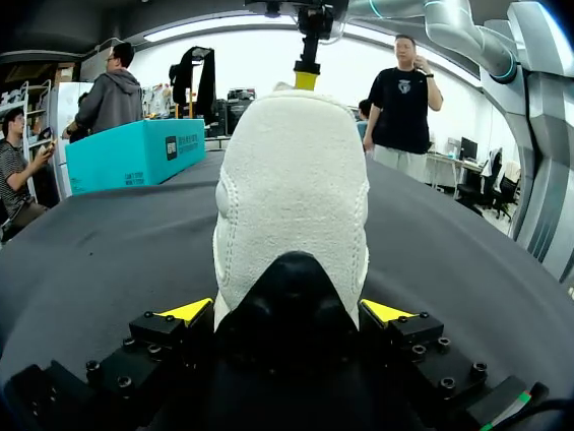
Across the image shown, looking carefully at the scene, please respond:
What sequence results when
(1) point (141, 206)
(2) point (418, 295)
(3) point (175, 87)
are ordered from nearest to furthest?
1. (2) point (418, 295)
2. (1) point (141, 206)
3. (3) point (175, 87)

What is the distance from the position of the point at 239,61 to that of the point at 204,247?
3266 mm

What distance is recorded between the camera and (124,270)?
0.483 feet

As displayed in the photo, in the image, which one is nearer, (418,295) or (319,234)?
(319,234)

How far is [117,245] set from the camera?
0.596ft

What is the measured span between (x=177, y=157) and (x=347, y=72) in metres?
3.18

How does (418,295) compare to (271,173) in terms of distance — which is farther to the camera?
(418,295)

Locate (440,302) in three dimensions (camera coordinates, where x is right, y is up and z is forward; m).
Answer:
(0.120, -0.067, 0.126)

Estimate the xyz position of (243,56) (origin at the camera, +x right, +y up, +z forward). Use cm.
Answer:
(-63.2, 231.2, 244.2)

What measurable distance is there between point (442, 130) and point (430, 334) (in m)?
4.43

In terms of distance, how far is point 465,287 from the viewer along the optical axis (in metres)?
0.14

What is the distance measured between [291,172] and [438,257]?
200 millimetres

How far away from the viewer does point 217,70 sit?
8.183 feet

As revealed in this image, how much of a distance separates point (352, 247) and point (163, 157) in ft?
1.52

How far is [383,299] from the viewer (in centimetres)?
13.7

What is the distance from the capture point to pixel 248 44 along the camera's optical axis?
2365 millimetres

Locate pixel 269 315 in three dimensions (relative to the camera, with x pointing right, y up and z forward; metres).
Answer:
(-0.006, -0.034, 0.067)

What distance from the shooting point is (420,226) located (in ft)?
0.83

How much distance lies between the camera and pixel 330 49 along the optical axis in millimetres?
2468

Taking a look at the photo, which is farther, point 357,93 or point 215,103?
point 357,93

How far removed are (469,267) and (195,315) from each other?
24.9cm

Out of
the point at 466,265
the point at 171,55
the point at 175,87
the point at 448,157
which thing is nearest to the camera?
the point at 466,265

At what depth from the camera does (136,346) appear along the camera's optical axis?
0.05m
